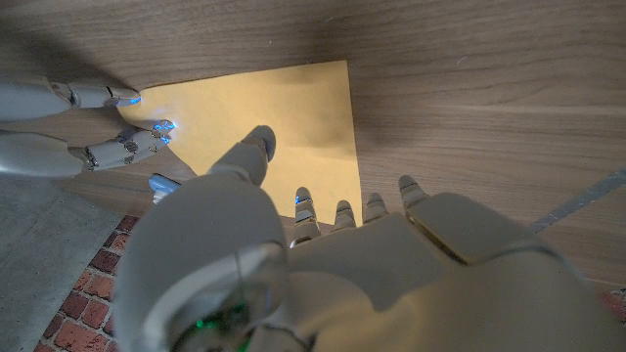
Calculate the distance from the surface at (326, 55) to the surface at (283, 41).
Just about 37 millimeters.
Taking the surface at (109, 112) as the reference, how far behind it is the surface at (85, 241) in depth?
Looks like 471 millimeters.
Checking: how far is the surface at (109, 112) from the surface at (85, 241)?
It's about 759 millimeters.
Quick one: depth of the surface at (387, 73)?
About 180 millimeters.
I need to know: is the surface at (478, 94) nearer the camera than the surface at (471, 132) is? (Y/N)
Y
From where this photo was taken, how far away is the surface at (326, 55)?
Looks like 180 millimeters.
